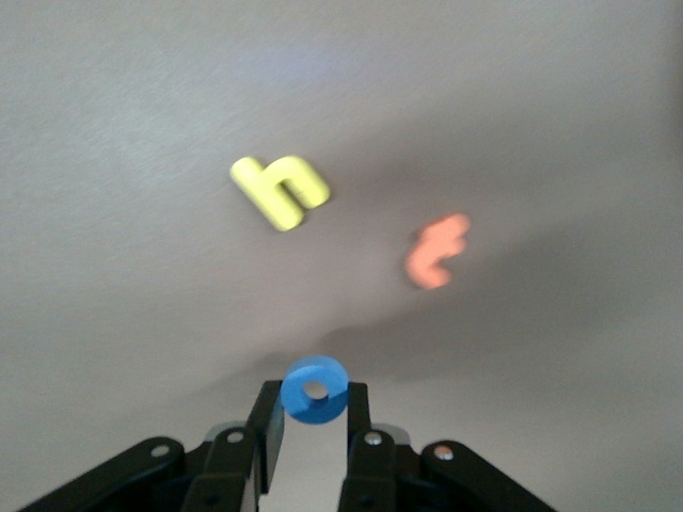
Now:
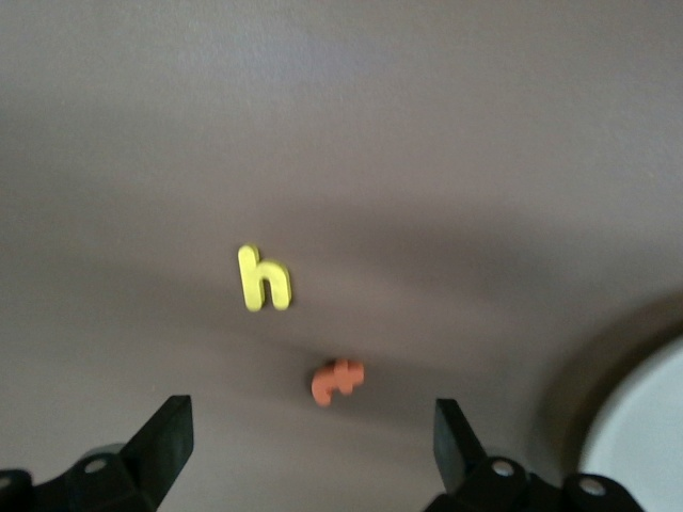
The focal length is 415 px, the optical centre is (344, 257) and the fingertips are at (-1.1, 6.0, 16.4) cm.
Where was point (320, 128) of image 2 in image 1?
out of view
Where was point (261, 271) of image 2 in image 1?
[272, 176]
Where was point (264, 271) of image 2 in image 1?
[274, 174]
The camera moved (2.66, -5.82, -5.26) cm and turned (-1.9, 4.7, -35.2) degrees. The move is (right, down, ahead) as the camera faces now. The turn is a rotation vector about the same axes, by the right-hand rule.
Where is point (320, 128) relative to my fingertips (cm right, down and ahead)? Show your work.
Same point in image 1: out of view, so can't triangulate
Depth ~ 19.5 cm
Right of the camera = (x - centre x) * depth / focal length = (320 - 344) * 19.5 / 415 = -1.1 cm
Down from the camera = (y - centre y) * depth / focal length = (128 - 257) * 19.5 / 415 = -6.1 cm
From the fingertips = (right, down, depth) - fingertips = (-1.1, -6.1, 19.5) - (-1.1, 6.0, 16.4) = (0.0, -12.1, 3.1) cm
Would the fingertips close on that exact spot? no
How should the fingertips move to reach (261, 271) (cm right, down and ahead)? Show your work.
Same point in image 1: (272, 176)
Lens distortion: small
With the camera's turn undone = (272, 176) rotated by (1.9, -4.7, 35.2) degrees = (304, 124)
Disparity in y = 124 - 271 = -147 px
Pixels from centre = 124 - 257 = -133 px
Depth = (focal length * move down - pixels from centre * move ahead) / disparity = (415 * (-5.82) - (-133) * (-5.26)) / (-147) = (-2415.3 - 699.58) / (-147) = -3114.88 / (-147) = 21.2 cm
Right of the camera = (x - centre x) * depth / focal length = (261 - 344) * 21.2 / 415 = -4.2 cm
Down from the camera = (y - centre y) * depth / focal length = (271 - 257) * 21.2 / 415 = 0.7 cm
From the fingertips = (right, down, depth) - fingertips = (-4.2, 0.7, 21.2) - (-1.1, 6.0, 16.4) = (-3.1, -5.3, 4.8) cm
Would the fingertips close on that exact spot? no
